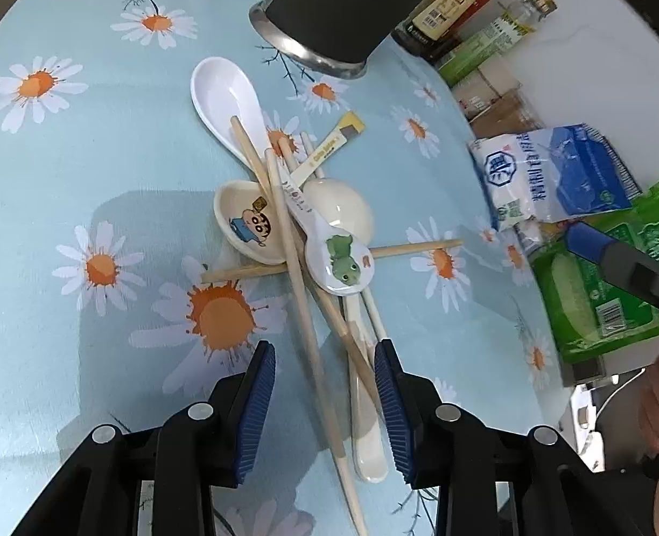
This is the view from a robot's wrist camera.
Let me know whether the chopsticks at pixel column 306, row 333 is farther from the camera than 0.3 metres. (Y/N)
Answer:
N
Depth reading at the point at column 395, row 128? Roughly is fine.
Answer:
Roughly 0.26 metres.
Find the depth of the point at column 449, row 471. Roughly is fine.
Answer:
It's about 0.06 metres away.
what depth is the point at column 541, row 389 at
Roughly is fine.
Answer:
It's about 0.26 metres away.
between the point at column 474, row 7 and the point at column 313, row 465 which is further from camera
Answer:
The point at column 474, row 7, I'd say.
